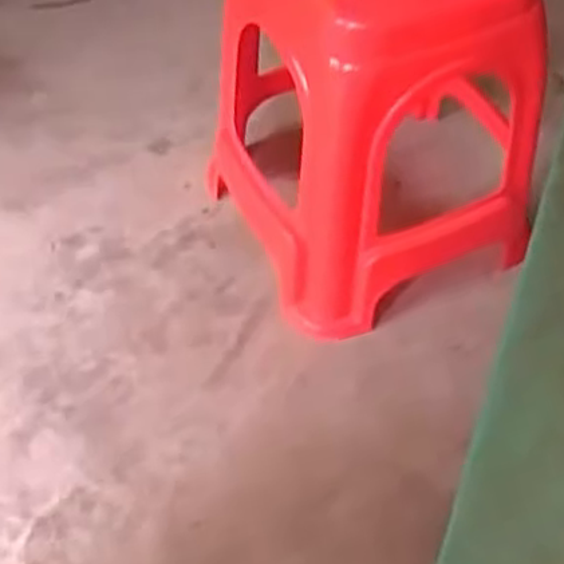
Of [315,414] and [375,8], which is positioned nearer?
[375,8]

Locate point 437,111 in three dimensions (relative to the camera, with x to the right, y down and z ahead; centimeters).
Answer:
(24.5, -26.9, 147.2)

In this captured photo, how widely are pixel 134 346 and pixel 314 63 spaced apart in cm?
44.4

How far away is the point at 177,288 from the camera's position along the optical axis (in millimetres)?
1328

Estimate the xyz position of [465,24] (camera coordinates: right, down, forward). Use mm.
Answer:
(193, -271, 976)

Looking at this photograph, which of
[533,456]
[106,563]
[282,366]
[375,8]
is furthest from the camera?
[282,366]

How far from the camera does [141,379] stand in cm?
124.6

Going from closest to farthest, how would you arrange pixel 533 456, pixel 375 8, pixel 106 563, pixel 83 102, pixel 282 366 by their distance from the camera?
pixel 533 456 → pixel 375 8 → pixel 106 563 → pixel 282 366 → pixel 83 102

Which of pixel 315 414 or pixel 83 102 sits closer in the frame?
pixel 315 414

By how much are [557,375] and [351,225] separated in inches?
25.65

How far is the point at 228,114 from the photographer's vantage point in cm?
128.6

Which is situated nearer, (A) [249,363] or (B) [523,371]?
(B) [523,371]

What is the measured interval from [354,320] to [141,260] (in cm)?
32.1

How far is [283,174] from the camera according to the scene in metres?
1.508

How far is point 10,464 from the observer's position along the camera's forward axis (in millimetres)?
1187

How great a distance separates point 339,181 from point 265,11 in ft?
0.726

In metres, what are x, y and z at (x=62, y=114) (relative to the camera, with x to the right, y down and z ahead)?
(-0.352, -0.270, 1.549)

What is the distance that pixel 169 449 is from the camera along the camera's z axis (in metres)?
1.181

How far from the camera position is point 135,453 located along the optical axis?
3.897 ft

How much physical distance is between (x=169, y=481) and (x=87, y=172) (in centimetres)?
52.6

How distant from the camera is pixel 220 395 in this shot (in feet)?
3.982

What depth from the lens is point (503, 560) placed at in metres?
0.495

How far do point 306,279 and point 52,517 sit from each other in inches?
16.82
